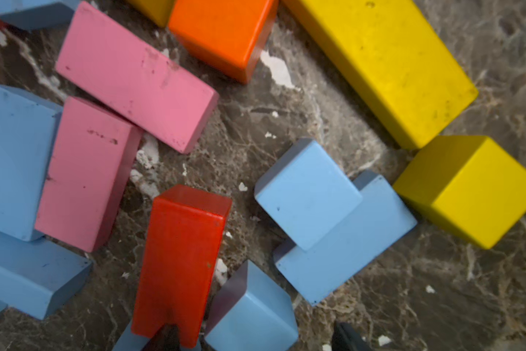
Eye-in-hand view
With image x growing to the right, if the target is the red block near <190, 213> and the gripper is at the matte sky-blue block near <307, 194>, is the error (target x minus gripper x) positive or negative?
negative
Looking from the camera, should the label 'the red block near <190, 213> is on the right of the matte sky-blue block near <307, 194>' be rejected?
yes
